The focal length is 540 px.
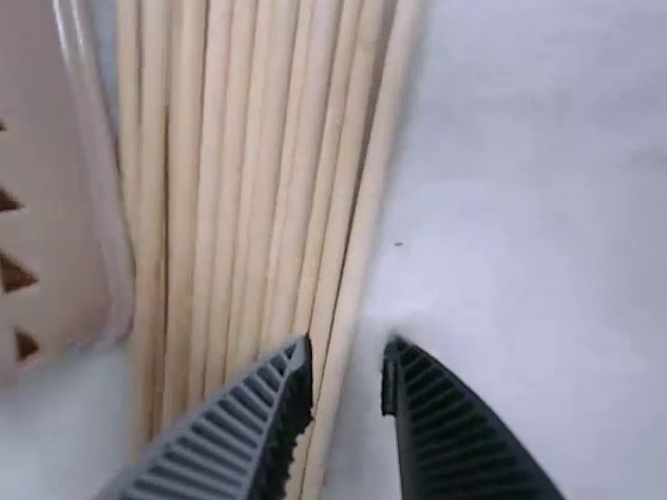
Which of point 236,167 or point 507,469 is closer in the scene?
point 507,469

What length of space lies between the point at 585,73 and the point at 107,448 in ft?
0.545

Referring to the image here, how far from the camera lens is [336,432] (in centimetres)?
15.9

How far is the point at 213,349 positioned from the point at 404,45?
9.4 cm

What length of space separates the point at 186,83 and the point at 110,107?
0.075 ft

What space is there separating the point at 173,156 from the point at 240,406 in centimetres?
6.6

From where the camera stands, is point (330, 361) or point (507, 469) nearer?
point (507, 469)

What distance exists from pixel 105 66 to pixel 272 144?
0.046 meters

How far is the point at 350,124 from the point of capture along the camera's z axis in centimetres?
12.8

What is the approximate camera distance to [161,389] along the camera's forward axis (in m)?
0.160

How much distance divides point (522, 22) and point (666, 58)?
0.033m

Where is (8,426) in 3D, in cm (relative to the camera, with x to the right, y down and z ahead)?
(-9.9, 5.4, 16.6)

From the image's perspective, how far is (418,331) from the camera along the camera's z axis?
0.146 meters

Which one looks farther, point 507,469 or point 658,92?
point 658,92

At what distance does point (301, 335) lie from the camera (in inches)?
5.68

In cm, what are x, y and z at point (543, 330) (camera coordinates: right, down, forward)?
(5.5, 2.1, 14.2)

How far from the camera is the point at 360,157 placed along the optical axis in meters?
0.133

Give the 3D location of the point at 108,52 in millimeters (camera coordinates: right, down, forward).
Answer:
(-55, -48, 133)

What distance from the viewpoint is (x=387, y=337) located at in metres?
0.147

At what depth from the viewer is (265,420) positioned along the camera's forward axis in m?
0.108

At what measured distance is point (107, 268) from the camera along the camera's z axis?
148 mm
